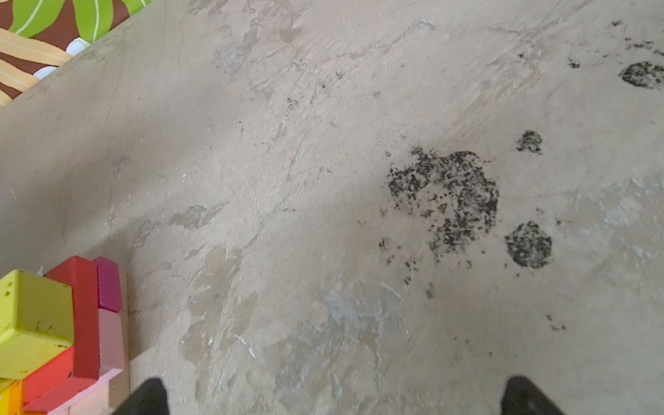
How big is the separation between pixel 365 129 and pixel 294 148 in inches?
1.79

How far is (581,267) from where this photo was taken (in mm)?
172

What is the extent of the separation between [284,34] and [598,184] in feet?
0.727

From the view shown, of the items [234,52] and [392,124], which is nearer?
[392,124]

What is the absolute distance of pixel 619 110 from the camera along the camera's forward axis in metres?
0.189

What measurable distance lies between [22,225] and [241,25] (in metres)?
0.223

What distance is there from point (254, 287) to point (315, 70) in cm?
13.8

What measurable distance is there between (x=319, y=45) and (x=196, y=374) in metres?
0.203

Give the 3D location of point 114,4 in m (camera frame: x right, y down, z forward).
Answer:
(-0.231, -0.203, 0.425)

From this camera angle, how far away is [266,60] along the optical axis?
296 millimetres

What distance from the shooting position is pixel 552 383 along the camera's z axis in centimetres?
16.1

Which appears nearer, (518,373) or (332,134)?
(518,373)

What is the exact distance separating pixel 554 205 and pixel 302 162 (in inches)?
5.21

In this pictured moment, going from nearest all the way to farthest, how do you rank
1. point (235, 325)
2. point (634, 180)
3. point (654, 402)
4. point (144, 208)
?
point (654, 402)
point (634, 180)
point (235, 325)
point (144, 208)

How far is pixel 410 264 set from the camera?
0.652 feet

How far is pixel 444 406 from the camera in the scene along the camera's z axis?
172 mm

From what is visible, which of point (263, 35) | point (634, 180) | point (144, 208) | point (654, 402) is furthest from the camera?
point (263, 35)

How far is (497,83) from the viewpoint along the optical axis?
0.716ft

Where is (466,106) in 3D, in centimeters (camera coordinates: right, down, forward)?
(7.2, -5.1, 22.0)

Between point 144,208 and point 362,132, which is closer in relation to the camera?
point 362,132

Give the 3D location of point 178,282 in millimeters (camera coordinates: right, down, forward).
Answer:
(-88, 39, 245)

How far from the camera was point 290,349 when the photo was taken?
8.05 inches

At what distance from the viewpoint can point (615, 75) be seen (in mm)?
196
